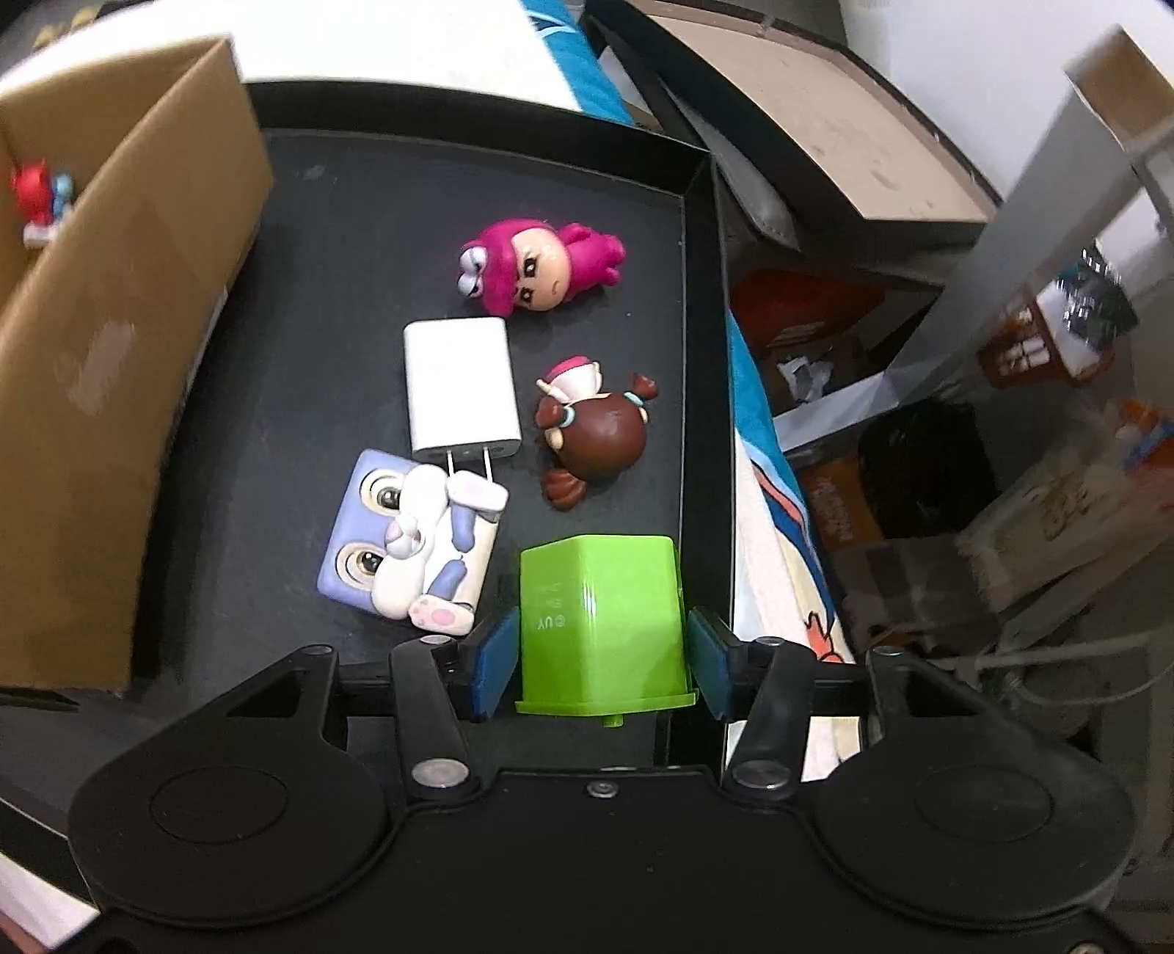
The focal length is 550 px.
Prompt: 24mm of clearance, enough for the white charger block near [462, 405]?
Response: No.

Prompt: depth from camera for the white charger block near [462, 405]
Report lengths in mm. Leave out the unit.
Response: 175

